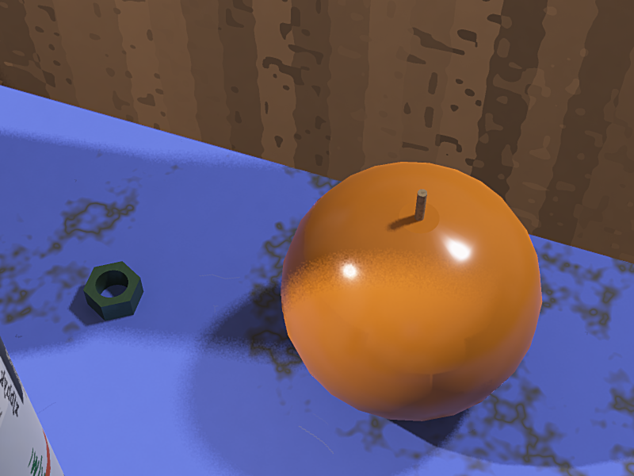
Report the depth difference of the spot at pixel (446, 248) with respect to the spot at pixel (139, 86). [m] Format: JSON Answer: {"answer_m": -0.617}
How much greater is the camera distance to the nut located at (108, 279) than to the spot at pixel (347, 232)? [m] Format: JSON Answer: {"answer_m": 0.065}
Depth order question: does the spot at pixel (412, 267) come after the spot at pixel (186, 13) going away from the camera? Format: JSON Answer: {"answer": false}
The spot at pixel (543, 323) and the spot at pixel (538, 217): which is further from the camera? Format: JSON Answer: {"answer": "spot at pixel (538, 217)"}
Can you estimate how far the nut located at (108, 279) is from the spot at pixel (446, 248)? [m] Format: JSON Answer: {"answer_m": 0.125}
